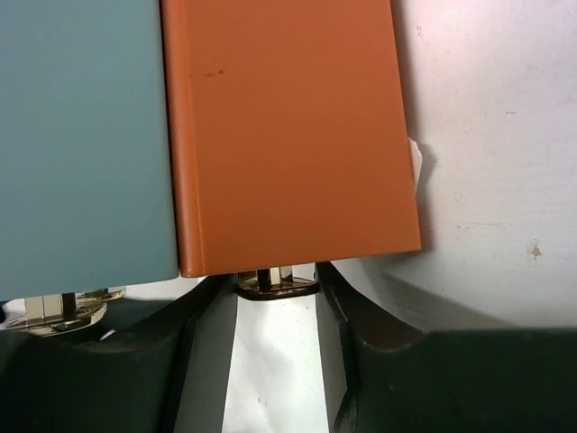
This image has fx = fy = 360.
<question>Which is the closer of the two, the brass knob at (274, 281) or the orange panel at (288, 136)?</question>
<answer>The orange panel</answer>
